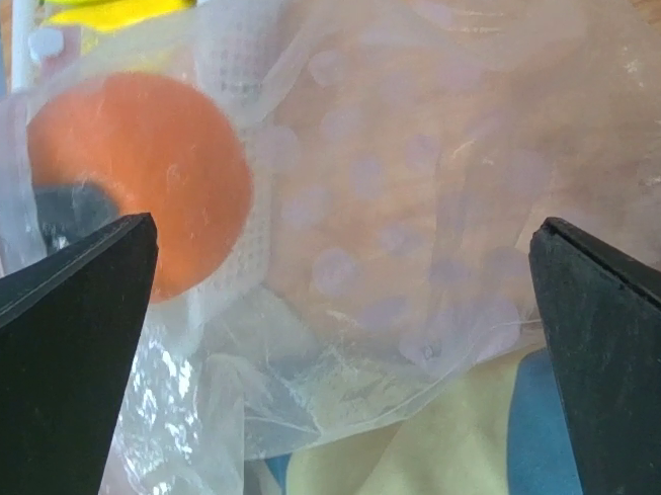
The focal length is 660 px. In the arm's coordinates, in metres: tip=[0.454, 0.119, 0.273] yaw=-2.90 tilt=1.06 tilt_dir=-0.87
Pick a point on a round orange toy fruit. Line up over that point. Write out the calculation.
Round orange toy fruit: at (131, 135)
Spot straight below the gripper: (623, 193)
Gap right in the picture: about -0.064 m
Gap up in the picture: about 0.024 m
Picture right, in the arm's axes = (cos(yaw), sin(yaw)) = (cos(-2.90), sin(-2.90)) = (-0.971, -0.239)
Picture up, in the arm's axes = (-sin(yaw), cos(yaw)) = (0.239, -0.971)
Move = gap right * picture right + gap up * picture up = -0.064 * (-0.971, -0.239) + 0.024 * (0.239, -0.971) = (0.068, -0.008) m
New position = tip + move = (0.454, 0.119) + (0.068, -0.008) = (0.522, 0.111) m
Length of the move = sqrt(0.068^2 + (-0.008)^2) = 0.068 m
Lined up before the move (within 0.02 m)? 0.068 >= 0.02, so no
